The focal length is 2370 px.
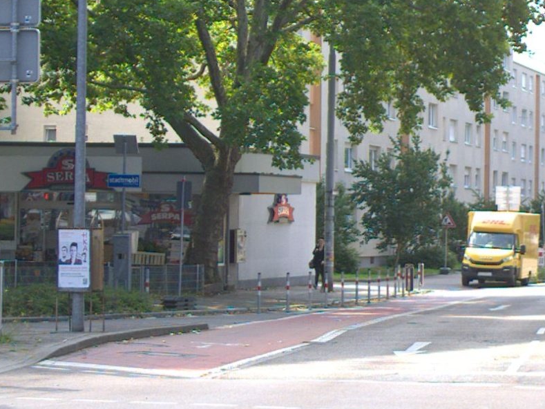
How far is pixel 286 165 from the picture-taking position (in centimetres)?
6993

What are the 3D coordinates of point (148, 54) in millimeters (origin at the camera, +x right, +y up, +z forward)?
(-3179, 3810, 60841)

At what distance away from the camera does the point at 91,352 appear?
29.3 metres

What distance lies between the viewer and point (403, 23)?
57289 millimetres

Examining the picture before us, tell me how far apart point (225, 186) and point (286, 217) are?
10202 millimetres

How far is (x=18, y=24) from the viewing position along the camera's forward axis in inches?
1135

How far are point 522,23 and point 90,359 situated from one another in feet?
108

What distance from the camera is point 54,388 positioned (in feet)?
77.4

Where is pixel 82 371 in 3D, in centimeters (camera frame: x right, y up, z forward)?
(-208, -181, 2585)

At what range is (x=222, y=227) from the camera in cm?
6616

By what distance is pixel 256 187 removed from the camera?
73.2 meters

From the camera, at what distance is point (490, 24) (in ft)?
195

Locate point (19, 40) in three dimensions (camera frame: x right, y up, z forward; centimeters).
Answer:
(-309, 199, 2887)

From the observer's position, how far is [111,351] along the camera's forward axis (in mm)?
29885
